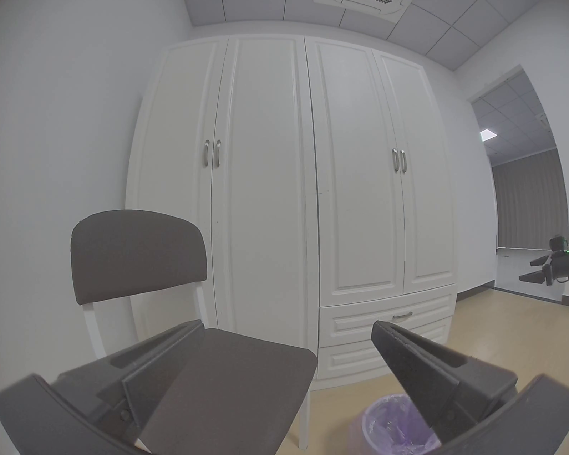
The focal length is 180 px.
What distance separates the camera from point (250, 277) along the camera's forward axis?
664mm

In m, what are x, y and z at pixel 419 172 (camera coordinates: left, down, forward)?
(-0.642, -0.266, 0.740)

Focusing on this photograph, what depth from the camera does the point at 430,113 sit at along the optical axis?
30.01 inches

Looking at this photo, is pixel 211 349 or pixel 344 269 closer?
pixel 211 349

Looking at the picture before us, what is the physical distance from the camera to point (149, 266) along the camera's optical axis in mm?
392

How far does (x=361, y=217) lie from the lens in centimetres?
70.7

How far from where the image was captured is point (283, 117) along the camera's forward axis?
2.280 ft

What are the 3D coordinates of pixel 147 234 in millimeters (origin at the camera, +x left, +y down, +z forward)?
(347, 15, 405)

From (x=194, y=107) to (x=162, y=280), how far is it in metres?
0.70

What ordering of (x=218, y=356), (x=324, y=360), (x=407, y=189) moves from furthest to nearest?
(x=407, y=189)
(x=324, y=360)
(x=218, y=356)

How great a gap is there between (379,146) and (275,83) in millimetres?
536

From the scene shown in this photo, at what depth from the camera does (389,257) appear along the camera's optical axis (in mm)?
714

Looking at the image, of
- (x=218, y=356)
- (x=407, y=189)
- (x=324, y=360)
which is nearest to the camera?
(x=218, y=356)

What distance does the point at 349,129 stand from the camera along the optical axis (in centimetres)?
71.6

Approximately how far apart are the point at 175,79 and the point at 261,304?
1.10m

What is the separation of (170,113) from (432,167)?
1258 mm

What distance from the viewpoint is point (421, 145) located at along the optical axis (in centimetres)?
74.7

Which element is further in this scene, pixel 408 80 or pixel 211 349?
pixel 408 80

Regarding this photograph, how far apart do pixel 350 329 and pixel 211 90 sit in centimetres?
119.8

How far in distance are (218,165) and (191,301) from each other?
1.742ft

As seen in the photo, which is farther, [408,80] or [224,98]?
[408,80]

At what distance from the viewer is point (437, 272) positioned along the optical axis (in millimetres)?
734

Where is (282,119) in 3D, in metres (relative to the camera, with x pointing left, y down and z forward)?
(0.009, -0.440, 0.694)
